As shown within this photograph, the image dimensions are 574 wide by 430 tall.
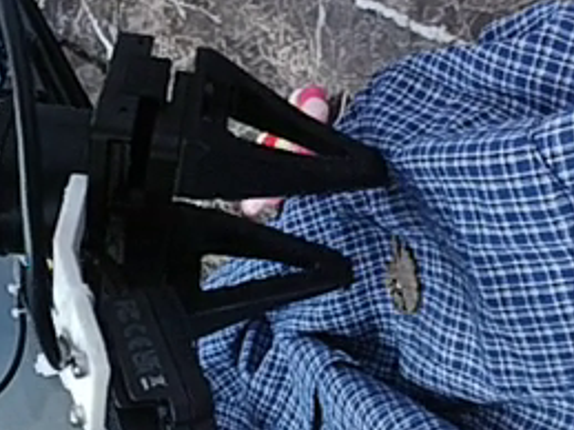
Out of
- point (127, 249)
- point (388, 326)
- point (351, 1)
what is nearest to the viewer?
point (127, 249)

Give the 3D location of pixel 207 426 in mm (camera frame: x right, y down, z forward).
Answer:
(-19, 54, 190)

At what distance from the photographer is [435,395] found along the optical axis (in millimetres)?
298

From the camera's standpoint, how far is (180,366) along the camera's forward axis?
0.638ft

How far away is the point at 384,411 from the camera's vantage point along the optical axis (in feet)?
0.930

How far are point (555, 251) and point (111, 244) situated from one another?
137mm

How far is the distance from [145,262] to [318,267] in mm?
63

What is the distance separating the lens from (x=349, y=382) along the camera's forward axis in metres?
0.308

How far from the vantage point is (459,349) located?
0.275m

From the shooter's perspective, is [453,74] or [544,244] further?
[453,74]

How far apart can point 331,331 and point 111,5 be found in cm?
32.9

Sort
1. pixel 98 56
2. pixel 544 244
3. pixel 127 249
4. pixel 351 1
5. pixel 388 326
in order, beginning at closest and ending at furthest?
pixel 544 244 → pixel 127 249 → pixel 388 326 → pixel 351 1 → pixel 98 56

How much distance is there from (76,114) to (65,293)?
0.069 meters

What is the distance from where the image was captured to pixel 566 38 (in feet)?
0.743

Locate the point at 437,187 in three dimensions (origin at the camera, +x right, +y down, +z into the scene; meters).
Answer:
(0.048, -0.008, 0.237)

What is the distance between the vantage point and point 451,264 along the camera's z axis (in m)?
0.272

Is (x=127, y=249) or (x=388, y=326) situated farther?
(x=388, y=326)

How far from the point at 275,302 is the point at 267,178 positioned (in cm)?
4.7

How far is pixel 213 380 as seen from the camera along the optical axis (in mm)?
404

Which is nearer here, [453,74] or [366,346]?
[453,74]

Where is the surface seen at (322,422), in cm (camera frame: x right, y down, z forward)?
(1.9, 9.5, 34.4)

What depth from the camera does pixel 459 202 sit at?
230 millimetres

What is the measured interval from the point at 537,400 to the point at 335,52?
208mm
